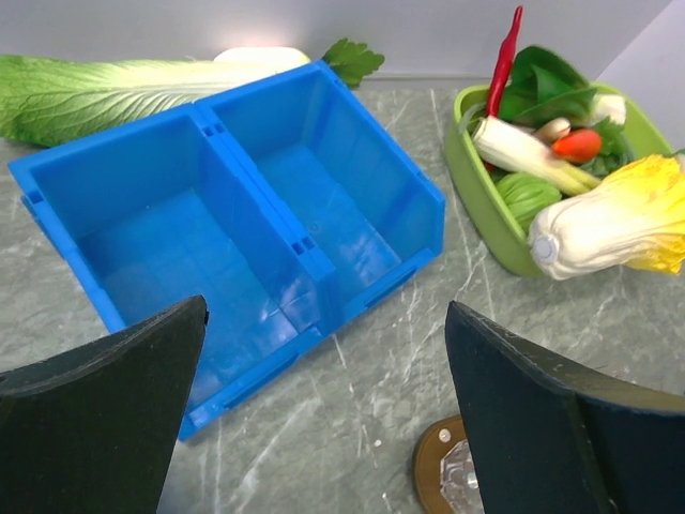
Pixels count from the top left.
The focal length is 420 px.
Are my finger tips less than 0.4 m off from the two-compartment blue bin at <262, 197>? Yes or no? -> yes
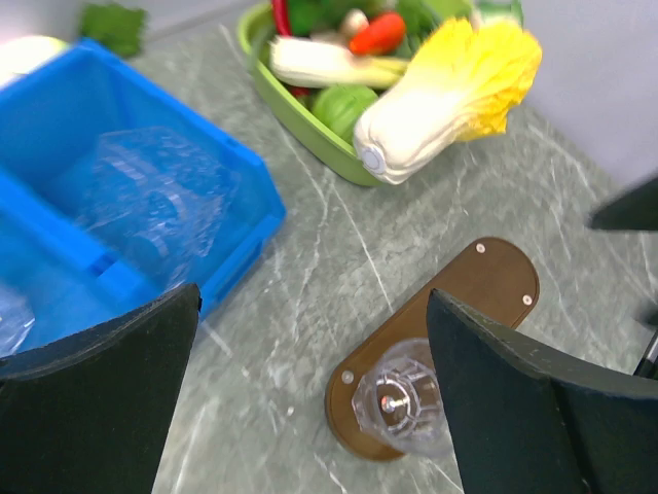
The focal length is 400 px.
Are my finger tips less than 0.2 m off from the blue bin at <37, 205>? Yes or no? -> no
